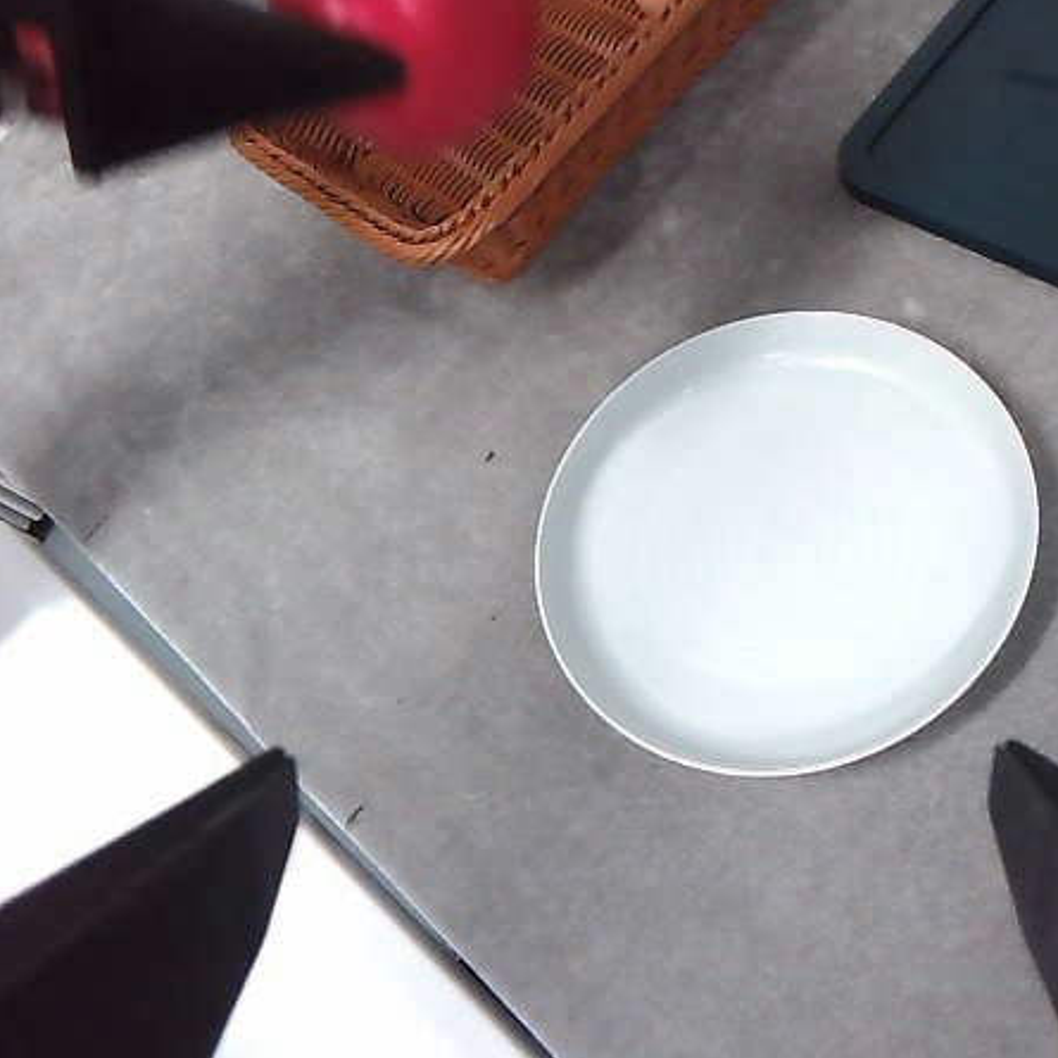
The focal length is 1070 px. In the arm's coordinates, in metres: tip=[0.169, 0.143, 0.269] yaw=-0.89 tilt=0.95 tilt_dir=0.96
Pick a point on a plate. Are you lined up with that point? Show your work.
Plate: at (790, 538)
Spot straight below the gripper: (932, 1013)
Error right in the picture ≈ -0.030 m
Error up in the picture ≈ 0.161 m
Picture right, in the arm's axes = (cos(yaw), sin(yaw)) = (cos(-0.89), sin(-0.89)) = (0.629, -0.777)
Picture up, in the arm's axes = (-sin(yaw), cos(yaw)) = (0.777, 0.629)
Move = error right × picture right + error up × picture up = -0.030 × (0.629, -0.777) + 0.161 × (0.777, 0.629) = (0.106, 0.125) m
Goal = tip + move = (0.169, 0.143) + (0.106, 0.125) = (0.275, 0.268) m
Distance to move = √(0.106² + 0.125²) = 0.164 m
Lined up (within 0.02 m)? 0.164 ≥ 0.02, so no
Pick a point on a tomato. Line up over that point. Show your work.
Tomato: at (414, 27)
Spot straight below the gripper: (932, 1013)
Error right in the picture ≈ -0.083 m
Error up in the picture ≈ 0.224 m
Picture right, in the arm's axes = (cos(yaw), sin(yaw)) = (cos(-0.89), sin(-0.89)) = (0.629, -0.777)
Picture up, in the arm's axes = (-sin(yaw), cos(yaw)) = (0.777, 0.629)
Move = error right × picture right + error up × picture up = -0.083 × (0.629, -0.777) + 0.224 × (0.777, 0.629) = (0.122, 0.205) m
Goal = tip + move = (0.169, 0.143) + (0.122, 0.205) = (0.291, 0.348) m
Distance to move = √(0.122² + 0.205²) = 0.239 m
Lined up already (within 0.02 m)? 0.239 ≥ 0.02, so no
